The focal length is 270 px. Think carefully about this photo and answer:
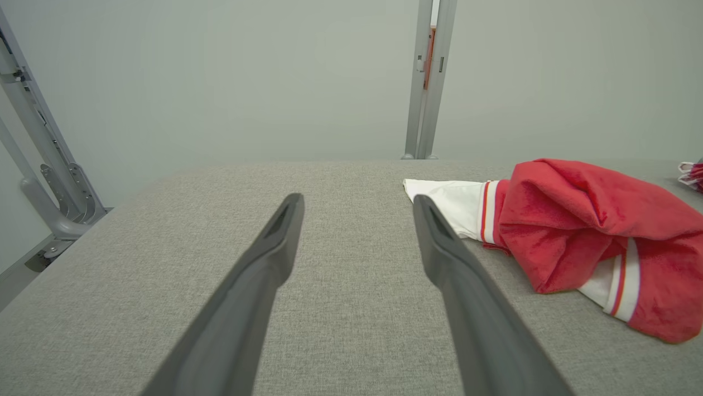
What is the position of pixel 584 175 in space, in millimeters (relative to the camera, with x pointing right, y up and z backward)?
(189, 18, -216)

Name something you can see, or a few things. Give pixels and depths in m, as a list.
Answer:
- garment (584, 235): 0.223 m

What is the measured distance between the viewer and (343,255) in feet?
0.904

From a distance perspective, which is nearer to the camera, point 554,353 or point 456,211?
point 554,353

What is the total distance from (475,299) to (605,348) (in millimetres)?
226

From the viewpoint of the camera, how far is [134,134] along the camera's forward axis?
74.1cm

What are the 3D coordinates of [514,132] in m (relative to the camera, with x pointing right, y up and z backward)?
(0.455, 0.184, -0.752)

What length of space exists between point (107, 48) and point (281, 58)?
1.386 feet

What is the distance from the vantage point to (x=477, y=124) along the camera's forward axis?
29.14 inches

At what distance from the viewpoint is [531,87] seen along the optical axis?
0.686 m

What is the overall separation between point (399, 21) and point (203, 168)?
530mm

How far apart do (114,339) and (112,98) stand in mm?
747

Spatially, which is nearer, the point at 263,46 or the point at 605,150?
the point at 263,46

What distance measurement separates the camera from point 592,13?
23.33 inches

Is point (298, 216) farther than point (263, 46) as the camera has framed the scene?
No

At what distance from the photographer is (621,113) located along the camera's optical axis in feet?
2.383

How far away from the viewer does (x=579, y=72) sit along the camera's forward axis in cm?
66.5

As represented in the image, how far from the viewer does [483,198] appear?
0.292 metres
